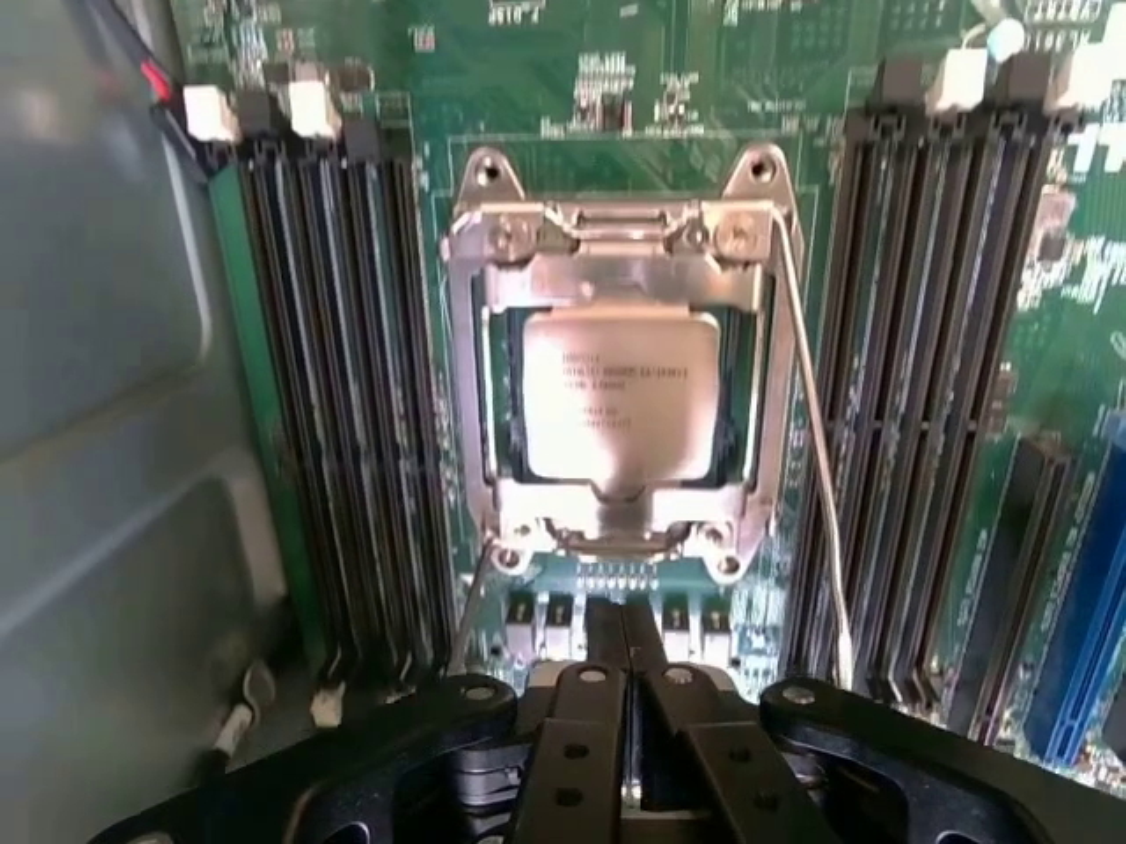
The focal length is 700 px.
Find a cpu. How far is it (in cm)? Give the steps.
Position in the image: (620, 398)
Edge pixels: (523, 400), (718, 400)
Span in pixels = 718 - 523 = 195 px
True span ≈ 4.3 cm
Distance from the camera = focal length · true span / span in pixels = 700 · 4.3 / 195 = 15.4 cm
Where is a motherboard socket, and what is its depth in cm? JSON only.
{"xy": [472, 405], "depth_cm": 16.5}
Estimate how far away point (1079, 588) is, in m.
0.169
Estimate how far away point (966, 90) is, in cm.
11.6
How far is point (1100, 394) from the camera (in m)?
0.153
